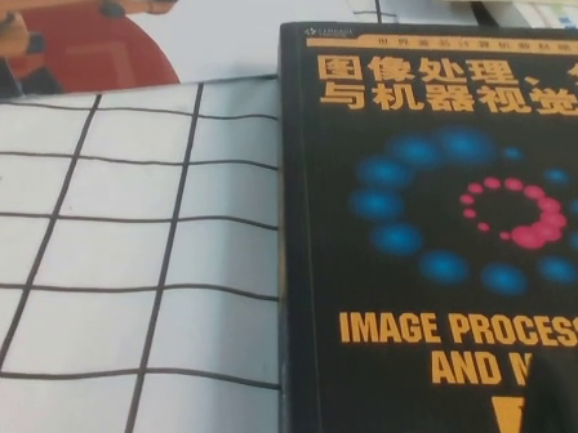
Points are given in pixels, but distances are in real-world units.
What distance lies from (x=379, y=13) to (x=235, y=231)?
0.22 metres

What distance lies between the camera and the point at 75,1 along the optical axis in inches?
17.96

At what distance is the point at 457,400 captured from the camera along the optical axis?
8.49 inches

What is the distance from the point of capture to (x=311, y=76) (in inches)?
13.62

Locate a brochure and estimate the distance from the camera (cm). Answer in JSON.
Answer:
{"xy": [75, 14], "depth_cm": 44.5}

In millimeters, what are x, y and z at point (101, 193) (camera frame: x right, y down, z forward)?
(-78, -9, 326)

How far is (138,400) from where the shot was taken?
0.25 m

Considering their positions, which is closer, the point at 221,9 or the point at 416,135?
the point at 416,135

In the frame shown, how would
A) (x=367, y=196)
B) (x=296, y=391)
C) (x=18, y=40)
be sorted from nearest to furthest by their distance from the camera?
1. (x=296, y=391)
2. (x=367, y=196)
3. (x=18, y=40)

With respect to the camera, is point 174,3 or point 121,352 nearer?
point 121,352

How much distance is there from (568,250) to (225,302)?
120mm

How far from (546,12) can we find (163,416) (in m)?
0.32

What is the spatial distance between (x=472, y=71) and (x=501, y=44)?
3.2 centimetres

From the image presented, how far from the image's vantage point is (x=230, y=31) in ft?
1.44

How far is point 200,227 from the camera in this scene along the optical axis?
0.31m

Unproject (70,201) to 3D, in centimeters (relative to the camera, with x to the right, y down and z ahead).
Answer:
(-9.0, -0.6, 32.2)

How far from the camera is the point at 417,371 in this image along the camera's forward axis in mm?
223

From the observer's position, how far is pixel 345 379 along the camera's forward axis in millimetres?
220
